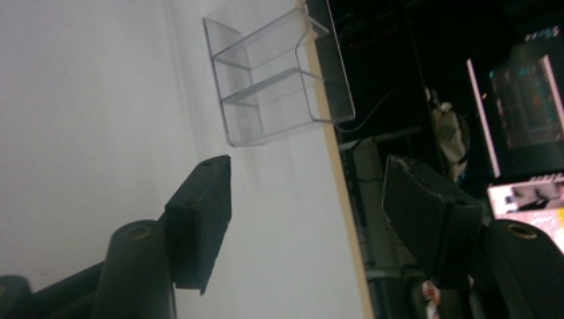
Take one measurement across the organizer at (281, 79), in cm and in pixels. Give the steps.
Actual size ≈ 11.6 cm
Opposite edges: (215, 80), (338, 49)
Size in the image = √((338 - 215)² + (80 - 49)²) = 127 px
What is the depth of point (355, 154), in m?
1.649
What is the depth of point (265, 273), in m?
0.265
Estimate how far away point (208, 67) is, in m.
0.262
